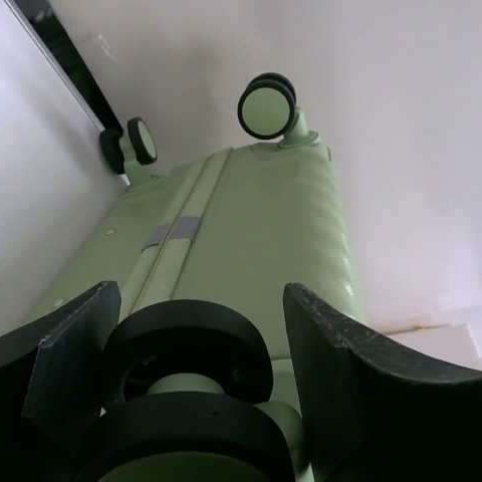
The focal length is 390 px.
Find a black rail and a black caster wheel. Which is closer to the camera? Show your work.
Black rail: pixel (68, 50), depth ≈ 43.1 cm
Black caster wheel: pixel (189, 346), depth ≈ 10.8 cm
Compare the depths: 10.8 < 43.1
Closer: black caster wheel
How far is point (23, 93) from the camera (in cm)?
34.9
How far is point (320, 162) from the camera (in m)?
0.332
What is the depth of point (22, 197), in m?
0.325
